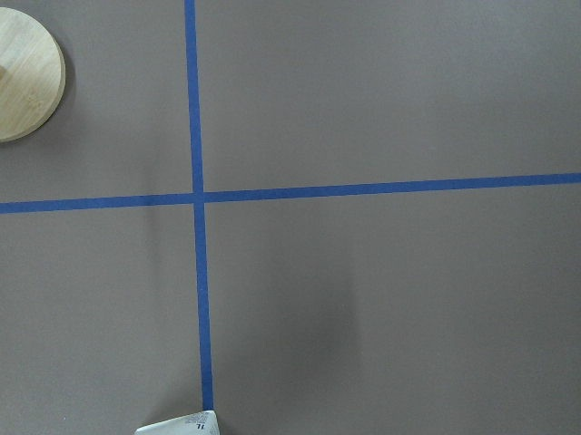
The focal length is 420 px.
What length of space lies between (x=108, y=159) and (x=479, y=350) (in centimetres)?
39.5

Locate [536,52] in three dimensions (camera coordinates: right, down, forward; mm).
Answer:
(245, -168, 419)

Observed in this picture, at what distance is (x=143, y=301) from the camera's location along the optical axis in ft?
1.284

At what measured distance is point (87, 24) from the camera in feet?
1.316

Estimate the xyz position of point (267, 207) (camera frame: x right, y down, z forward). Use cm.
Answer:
(-2.2, -1.1, 40.1)

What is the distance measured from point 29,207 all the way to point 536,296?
19.17 inches

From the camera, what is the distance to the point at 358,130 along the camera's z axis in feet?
1.338

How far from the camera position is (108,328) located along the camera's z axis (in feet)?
1.275

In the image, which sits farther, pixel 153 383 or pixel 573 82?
pixel 573 82

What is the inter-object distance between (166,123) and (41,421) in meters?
0.297

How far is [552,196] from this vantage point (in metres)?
0.413

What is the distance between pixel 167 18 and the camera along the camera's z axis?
405 mm

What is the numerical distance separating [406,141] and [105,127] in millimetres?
286

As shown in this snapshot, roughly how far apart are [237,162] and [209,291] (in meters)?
0.124

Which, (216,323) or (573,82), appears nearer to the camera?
(216,323)

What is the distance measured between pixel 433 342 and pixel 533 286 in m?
0.112

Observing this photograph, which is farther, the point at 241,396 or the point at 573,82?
the point at 573,82

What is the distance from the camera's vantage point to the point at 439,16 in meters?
0.417

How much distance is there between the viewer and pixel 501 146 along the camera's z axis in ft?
1.356

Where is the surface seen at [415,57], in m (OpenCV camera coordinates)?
(0.122, -0.159, 0.414)

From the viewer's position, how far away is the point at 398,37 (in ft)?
1.357
